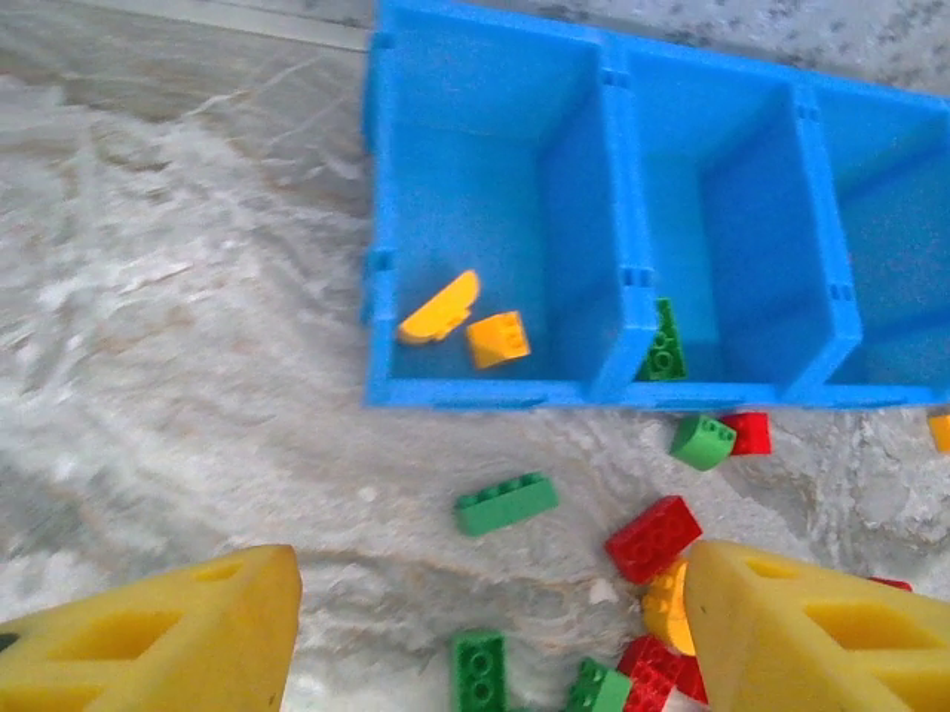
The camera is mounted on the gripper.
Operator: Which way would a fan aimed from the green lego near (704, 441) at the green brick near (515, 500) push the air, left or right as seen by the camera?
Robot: left
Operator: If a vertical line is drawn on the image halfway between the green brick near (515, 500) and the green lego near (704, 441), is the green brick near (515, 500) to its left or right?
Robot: left
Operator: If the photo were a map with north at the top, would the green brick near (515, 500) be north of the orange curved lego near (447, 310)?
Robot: no
